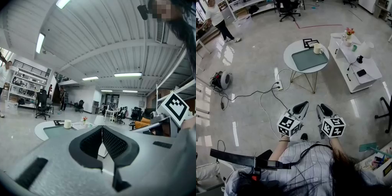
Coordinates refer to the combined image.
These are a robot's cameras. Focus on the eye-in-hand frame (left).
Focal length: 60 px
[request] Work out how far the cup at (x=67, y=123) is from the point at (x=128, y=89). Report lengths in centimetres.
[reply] The Euclidean distance from the cup at (x=67, y=123) to the point at (x=128, y=89) measures 534 cm.
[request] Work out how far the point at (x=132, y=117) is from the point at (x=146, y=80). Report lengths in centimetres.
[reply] The Euclidean distance from the point at (x=132, y=117) to the point at (x=146, y=80) measures 277 cm.
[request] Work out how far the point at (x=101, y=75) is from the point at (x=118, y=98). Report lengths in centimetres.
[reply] The Euclidean distance from the point at (x=101, y=75) to the point at (x=118, y=98) measures 288 cm.
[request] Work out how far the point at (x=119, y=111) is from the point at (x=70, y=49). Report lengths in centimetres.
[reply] The Euclidean distance from the point at (x=119, y=111) to the point at (x=70, y=49) measures 483 cm.
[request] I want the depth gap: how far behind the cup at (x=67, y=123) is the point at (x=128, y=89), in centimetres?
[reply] Subtracting the depth of the cup at (x=67, y=123) from that of the point at (x=128, y=89) gives 419 cm.
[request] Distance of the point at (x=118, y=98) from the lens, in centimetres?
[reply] The point at (x=118, y=98) lies at roughly 537 cm from the camera.
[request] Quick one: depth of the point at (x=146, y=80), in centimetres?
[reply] The depth of the point at (x=146, y=80) is 281 cm.
